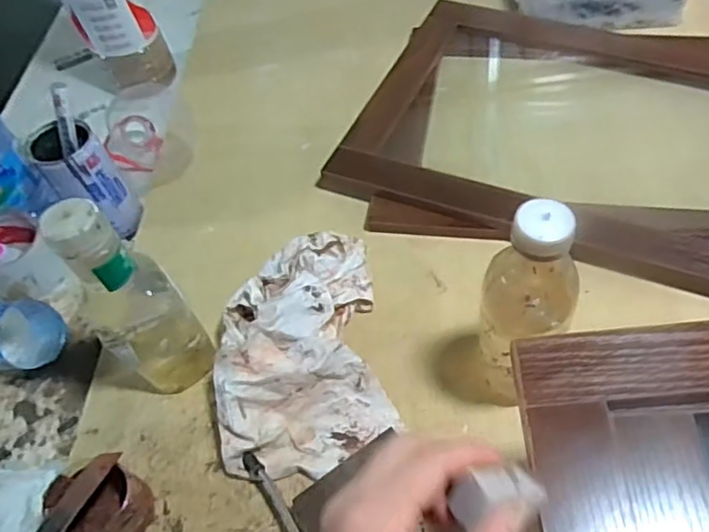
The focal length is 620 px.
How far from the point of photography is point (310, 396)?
537 millimetres

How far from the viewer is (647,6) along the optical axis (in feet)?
2.610

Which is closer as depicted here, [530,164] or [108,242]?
[108,242]

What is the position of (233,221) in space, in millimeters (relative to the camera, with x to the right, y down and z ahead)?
(-128, -46, 723)

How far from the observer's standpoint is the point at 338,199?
72.0cm

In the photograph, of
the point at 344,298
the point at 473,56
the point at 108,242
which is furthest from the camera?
the point at 473,56

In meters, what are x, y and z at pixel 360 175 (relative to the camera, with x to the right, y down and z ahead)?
(0.011, -0.096, 0.700)

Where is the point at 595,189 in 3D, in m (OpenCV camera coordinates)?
(0.270, -0.084, 0.663)

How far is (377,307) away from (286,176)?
0.226 metres

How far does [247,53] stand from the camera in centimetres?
87.2

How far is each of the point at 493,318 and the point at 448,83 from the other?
17.40 inches

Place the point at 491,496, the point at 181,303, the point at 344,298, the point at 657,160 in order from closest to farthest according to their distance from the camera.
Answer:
the point at 491,496 → the point at 181,303 → the point at 344,298 → the point at 657,160

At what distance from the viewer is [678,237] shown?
0.580m

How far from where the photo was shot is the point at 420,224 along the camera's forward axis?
2.182 feet

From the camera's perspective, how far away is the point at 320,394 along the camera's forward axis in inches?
21.25

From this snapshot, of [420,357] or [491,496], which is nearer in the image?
[491,496]

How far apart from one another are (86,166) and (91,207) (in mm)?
238

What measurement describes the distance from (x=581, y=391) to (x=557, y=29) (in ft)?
2.201

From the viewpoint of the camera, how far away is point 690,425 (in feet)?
1.021

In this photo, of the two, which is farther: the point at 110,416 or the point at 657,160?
the point at 657,160

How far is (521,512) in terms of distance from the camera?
0.264 metres

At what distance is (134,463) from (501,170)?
474 millimetres

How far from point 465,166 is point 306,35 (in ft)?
1.085
